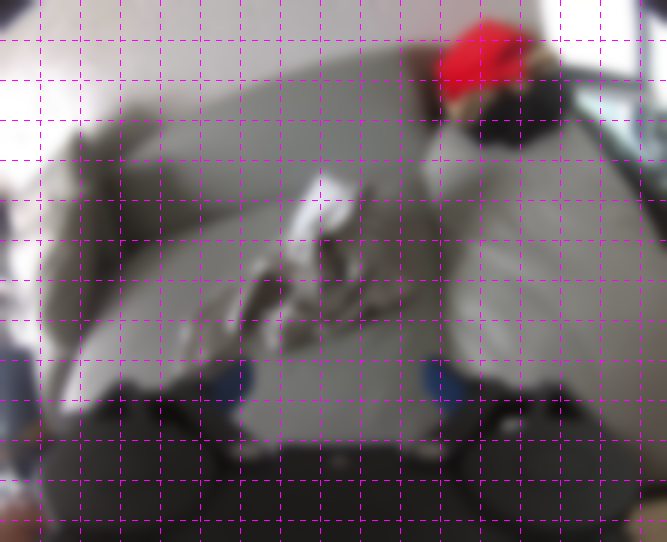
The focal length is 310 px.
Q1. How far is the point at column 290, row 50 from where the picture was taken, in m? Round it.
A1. 0.54 m

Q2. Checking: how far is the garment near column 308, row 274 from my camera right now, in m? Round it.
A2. 0.35 m

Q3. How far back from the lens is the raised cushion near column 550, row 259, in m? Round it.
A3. 0.28 m

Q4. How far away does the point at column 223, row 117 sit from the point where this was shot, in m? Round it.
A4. 0.57 m

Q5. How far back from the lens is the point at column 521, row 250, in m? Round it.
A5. 0.30 m

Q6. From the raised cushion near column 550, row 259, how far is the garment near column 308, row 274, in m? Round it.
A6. 0.27 m

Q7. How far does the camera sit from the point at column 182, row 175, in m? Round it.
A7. 0.65 m

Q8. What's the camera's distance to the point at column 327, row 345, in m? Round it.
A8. 0.36 m

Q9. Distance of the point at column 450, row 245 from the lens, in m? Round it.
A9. 0.40 m

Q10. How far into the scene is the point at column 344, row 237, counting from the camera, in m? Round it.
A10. 0.33 m

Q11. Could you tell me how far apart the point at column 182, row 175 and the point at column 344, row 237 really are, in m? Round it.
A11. 0.56 m

